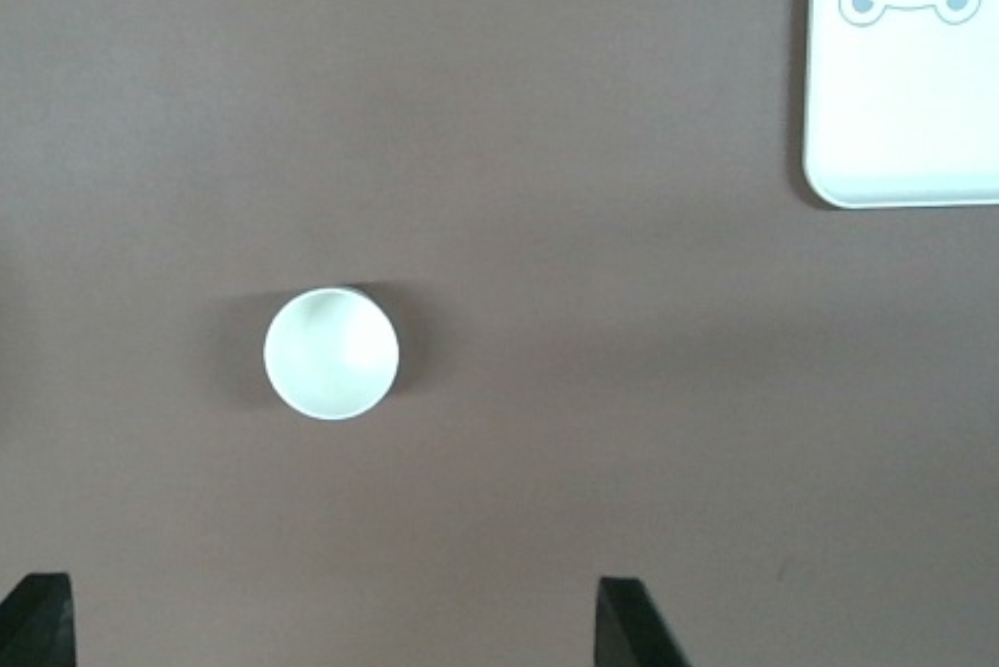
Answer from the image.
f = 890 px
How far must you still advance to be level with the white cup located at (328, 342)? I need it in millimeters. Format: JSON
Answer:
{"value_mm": 415}
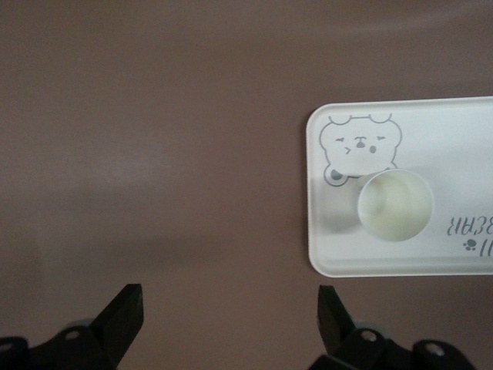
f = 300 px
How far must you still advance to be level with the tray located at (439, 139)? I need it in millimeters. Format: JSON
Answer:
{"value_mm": 219}
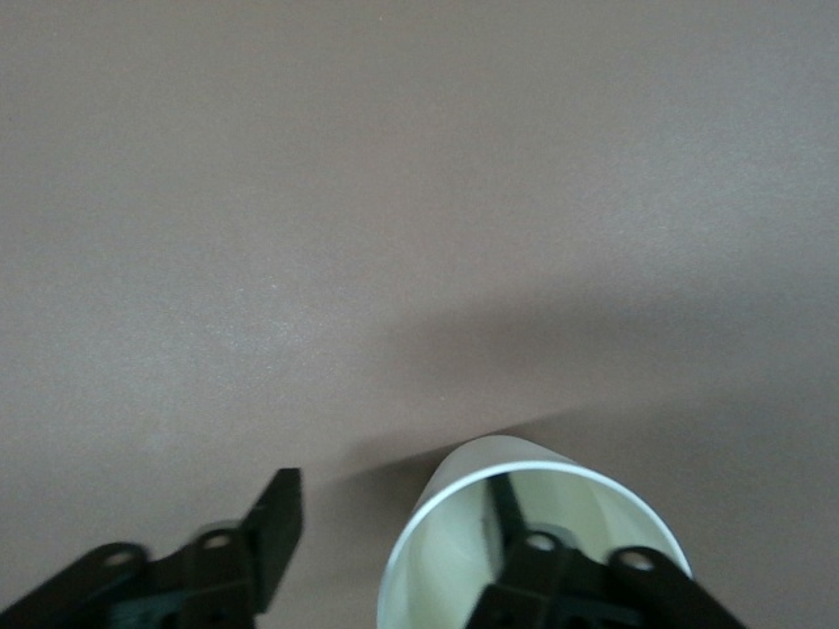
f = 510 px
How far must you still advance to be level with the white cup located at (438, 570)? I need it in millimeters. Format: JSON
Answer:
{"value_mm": 19}
